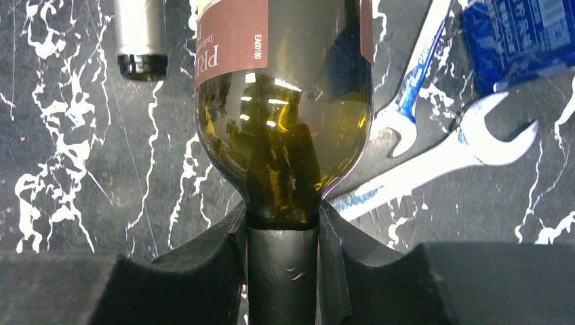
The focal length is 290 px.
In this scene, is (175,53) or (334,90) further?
(175,53)

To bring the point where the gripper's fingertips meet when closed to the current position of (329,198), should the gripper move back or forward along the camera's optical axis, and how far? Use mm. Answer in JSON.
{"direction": "forward", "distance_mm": 63}

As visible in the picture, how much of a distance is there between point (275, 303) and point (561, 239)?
0.216 meters

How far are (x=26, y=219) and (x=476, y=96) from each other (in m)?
0.353

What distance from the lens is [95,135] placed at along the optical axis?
22.4cm

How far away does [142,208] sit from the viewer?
8.86 inches

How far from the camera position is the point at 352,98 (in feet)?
0.329

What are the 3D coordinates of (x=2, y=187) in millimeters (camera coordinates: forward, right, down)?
(233, -229, 18)

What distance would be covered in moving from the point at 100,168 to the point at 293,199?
189 mm

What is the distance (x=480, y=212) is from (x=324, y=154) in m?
0.165

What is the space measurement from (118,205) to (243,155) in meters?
0.173

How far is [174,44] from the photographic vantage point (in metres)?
0.214

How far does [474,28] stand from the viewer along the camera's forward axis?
0.186 m

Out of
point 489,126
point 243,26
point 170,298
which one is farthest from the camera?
point 489,126

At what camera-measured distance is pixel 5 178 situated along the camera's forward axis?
0.232 m

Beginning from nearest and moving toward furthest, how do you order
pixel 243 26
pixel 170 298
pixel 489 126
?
pixel 170 298 < pixel 243 26 < pixel 489 126

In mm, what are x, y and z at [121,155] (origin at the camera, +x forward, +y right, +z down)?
(223, -128, -8)

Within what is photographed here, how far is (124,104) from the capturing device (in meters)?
0.220

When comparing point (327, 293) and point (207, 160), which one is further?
point (207, 160)

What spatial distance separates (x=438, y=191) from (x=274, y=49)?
0.553 ft

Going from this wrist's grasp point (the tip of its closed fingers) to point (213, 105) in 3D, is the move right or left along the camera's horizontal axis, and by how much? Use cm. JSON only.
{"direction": "left", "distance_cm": 2.4}

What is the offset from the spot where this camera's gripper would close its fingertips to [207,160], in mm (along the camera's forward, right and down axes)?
(69, -58, -23)

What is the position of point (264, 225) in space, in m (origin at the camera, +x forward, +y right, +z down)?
(0.111, -0.009, 0.023)

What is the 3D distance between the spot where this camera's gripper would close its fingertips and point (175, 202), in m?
0.112

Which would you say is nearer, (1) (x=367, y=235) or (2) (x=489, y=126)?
(1) (x=367, y=235)

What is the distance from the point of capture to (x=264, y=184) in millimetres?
105

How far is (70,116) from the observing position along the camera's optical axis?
22.5 cm
